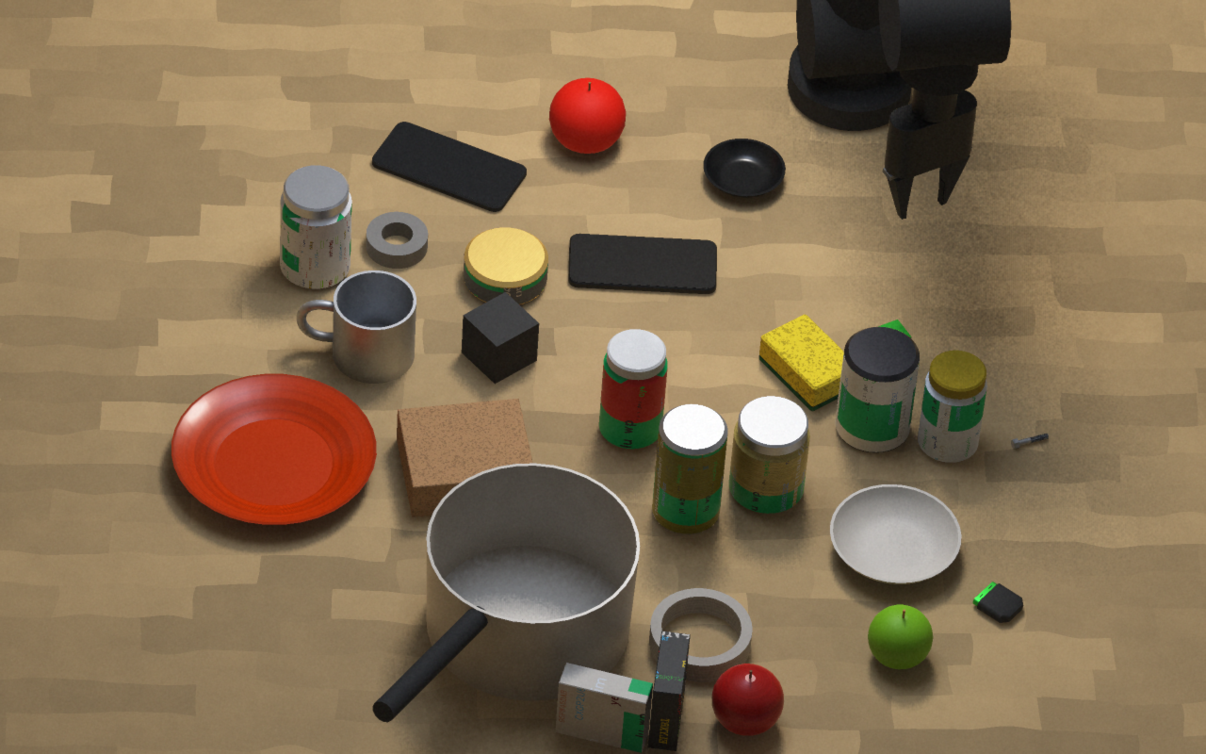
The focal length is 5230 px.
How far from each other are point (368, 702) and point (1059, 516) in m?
0.717

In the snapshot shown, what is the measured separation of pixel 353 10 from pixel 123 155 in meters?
0.326

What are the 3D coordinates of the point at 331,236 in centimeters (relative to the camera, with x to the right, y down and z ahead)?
(-27.1, -14.0, 520.3)

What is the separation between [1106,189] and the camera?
5418 mm

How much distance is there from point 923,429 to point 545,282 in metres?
0.426

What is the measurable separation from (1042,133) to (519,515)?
2.669 feet

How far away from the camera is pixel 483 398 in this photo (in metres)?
5.169

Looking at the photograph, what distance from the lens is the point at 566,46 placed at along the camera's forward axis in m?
5.525

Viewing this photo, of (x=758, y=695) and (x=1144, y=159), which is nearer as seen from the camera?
(x=758, y=695)

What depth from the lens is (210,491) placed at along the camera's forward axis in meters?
5.048

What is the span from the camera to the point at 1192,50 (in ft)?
18.277

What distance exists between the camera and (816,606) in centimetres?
500.4

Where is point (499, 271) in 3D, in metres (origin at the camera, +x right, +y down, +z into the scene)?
(-0.103, -0.105, 5.241)

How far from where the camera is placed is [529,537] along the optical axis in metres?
5.025

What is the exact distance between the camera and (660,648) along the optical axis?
15.908 feet
